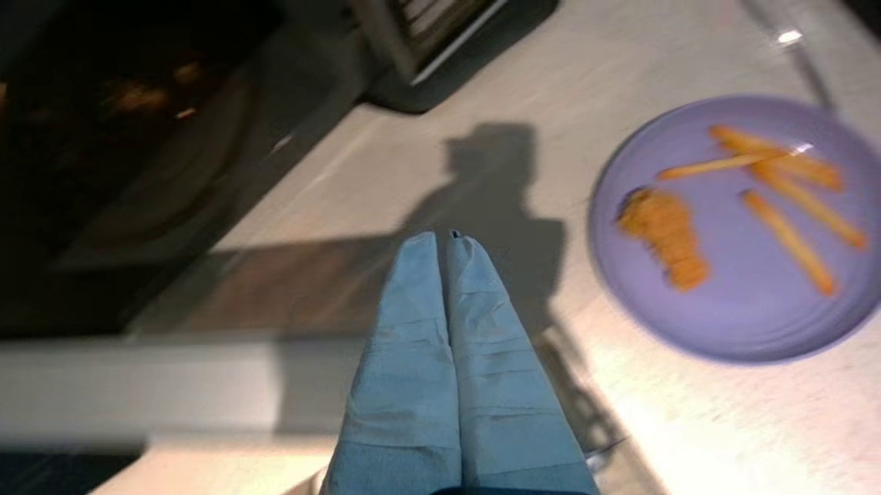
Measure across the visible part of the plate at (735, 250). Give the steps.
Real span ≈ 19.9 cm
Edges: (735, 95), (735, 361)
Apparent span = 361 − 95 = 266 px
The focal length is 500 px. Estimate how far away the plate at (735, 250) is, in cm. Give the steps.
Distance = focal length × real span / apparent span = 500 × 19.9 / 266 = 37.4 cm
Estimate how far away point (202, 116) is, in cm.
44.5
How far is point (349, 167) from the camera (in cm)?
46.6
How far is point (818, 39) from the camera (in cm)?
37.3
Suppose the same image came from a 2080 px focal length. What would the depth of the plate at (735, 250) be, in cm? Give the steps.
Distance = focal length × real span / apparent span = 2080 × 19.9 / 266 = 155.6 cm
